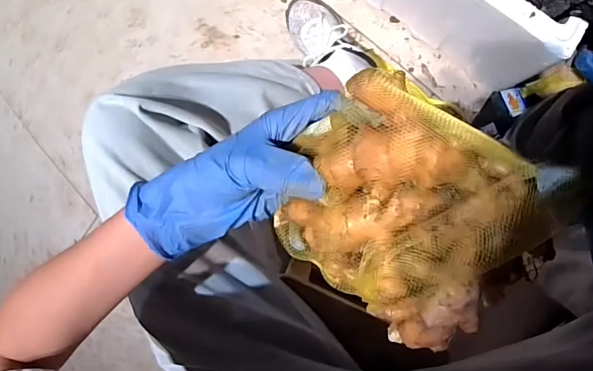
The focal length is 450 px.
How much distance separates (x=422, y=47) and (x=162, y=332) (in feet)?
2.06

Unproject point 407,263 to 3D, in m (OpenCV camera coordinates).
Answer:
(0.058, 0.042, 0.230)

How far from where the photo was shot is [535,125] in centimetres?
18.6

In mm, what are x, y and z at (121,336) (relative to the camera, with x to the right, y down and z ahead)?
(-345, 300, 800)

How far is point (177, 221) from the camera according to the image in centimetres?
29.4

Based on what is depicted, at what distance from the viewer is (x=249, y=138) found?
27.1 cm

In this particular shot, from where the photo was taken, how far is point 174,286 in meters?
0.43

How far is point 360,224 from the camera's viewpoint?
0.23m

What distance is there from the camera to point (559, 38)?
45.6 cm

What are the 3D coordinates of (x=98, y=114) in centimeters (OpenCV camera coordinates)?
(-21.5, -7.2, 44.9)

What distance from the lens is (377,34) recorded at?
765 millimetres

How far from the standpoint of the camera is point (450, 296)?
0.722 feet

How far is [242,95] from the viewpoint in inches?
21.66
